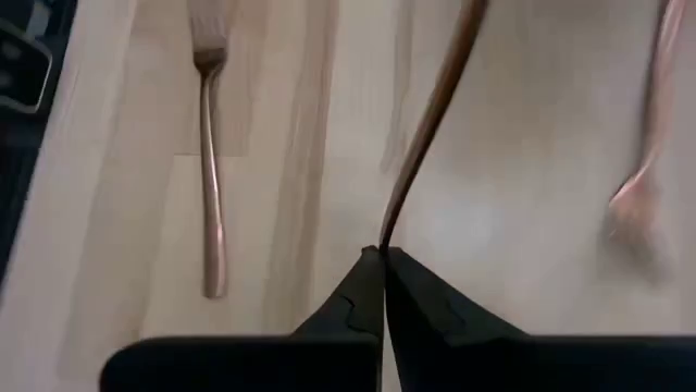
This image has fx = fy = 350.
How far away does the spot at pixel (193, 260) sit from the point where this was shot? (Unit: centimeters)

19.8 centimeters from the camera.

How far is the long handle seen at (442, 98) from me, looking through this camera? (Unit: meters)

The camera is 0.204 meters from the long handle seen at (442, 98).

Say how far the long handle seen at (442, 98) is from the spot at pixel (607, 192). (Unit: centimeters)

Approximately 10.2 centimeters.

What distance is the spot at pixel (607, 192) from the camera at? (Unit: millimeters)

About 186 millimeters from the camera.

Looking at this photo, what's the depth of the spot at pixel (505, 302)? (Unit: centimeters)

Roughly 18.0 centimeters.

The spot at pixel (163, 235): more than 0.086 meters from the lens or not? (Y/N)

Y

